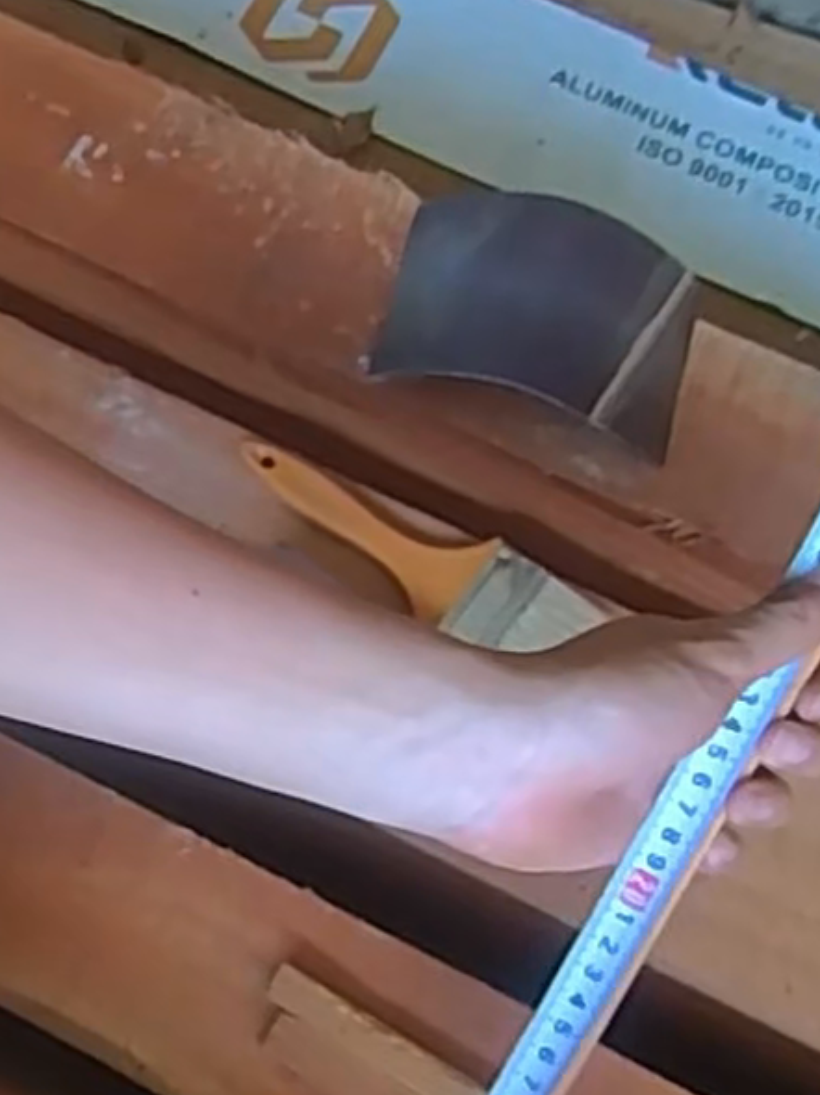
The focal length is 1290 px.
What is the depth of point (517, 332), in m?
0.575
